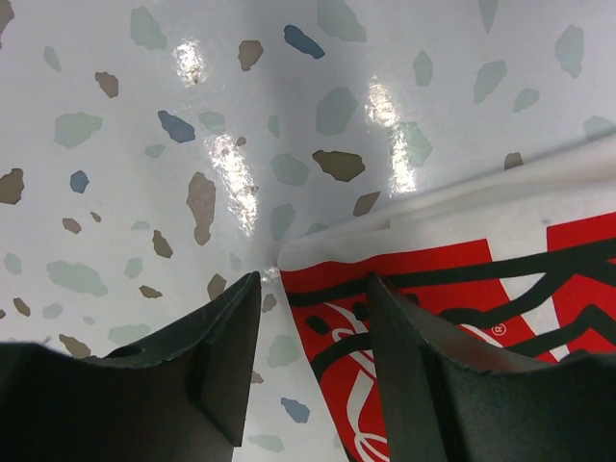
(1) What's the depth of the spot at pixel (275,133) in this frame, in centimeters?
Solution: Looks like 14.7 centimeters.
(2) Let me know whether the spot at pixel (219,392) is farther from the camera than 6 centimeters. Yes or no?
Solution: Yes
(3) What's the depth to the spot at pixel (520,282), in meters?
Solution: The spot at pixel (520,282) sits about 0.134 meters away.
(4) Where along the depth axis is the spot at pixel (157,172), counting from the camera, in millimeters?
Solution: I'd say 154 millimeters.
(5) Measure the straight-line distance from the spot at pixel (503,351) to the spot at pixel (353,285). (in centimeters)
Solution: It's about 7.6 centimeters.
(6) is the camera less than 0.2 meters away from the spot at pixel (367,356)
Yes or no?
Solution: Yes
